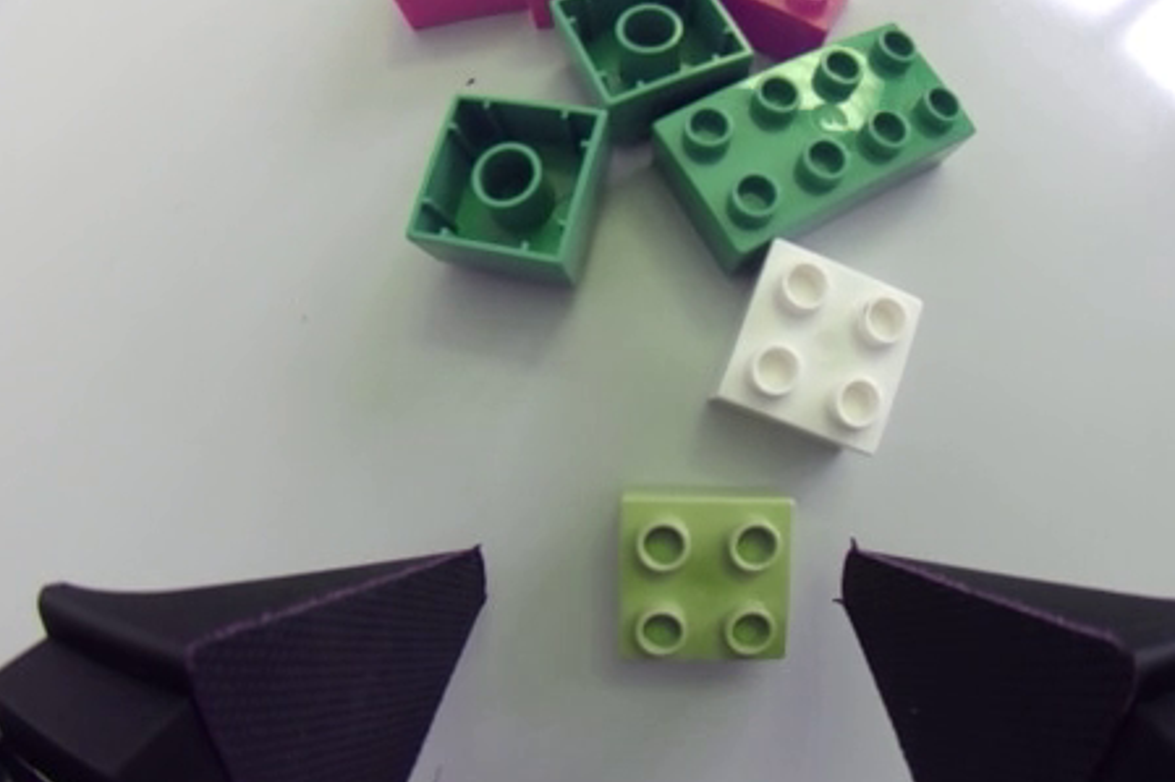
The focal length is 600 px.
- Would a 2 inches slot accommodate the small green brick at 705,542 widthwise? Yes or no?
- Yes.
